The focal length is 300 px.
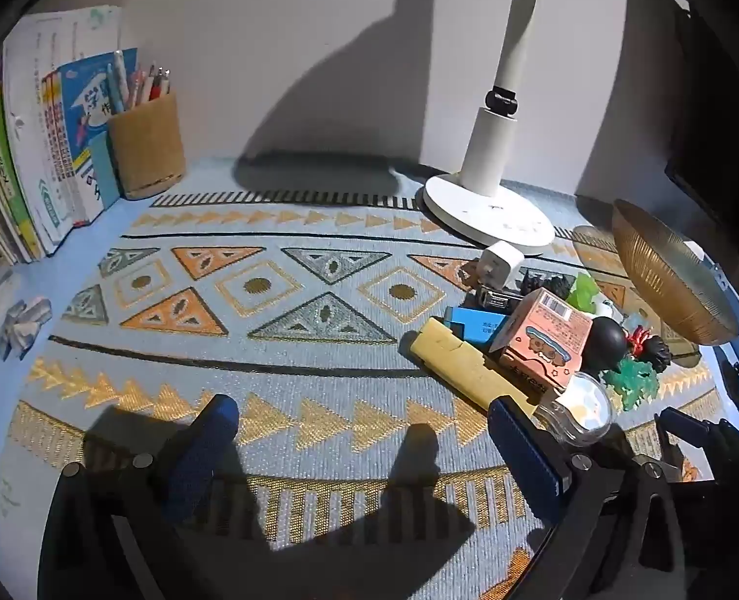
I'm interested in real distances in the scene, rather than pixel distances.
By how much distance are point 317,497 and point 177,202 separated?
317 mm

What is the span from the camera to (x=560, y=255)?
28.1 cm

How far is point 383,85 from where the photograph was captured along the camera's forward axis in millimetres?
292

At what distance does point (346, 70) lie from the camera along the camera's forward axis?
277 millimetres

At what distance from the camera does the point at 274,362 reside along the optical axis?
153 millimetres

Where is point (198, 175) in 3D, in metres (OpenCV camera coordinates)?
(-0.221, -0.165, 0.321)

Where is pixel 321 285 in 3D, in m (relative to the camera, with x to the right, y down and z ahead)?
(-0.032, -0.010, 0.200)

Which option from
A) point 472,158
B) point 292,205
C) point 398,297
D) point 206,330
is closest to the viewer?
point 206,330

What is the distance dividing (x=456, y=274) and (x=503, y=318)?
0.066 meters

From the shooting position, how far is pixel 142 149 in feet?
0.794

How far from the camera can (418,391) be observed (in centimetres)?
15.1

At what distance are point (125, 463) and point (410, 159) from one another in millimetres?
418

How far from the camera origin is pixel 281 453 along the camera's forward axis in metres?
0.118

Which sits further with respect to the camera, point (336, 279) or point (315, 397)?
point (336, 279)

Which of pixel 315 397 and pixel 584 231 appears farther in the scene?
pixel 584 231

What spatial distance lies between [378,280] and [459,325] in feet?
0.222

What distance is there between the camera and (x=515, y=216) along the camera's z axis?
289 mm

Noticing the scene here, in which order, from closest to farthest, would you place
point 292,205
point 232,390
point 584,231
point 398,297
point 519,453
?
1. point 519,453
2. point 232,390
3. point 398,297
4. point 292,205
5. point 584,231

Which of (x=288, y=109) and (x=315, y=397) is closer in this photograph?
(x=315, y=397)

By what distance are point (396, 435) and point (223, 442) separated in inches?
3.13

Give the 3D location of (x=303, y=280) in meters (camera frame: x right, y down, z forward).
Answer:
(-0.044, -0.013, 0.200)

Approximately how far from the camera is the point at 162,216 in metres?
0.248

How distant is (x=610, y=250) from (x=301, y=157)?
0.450m
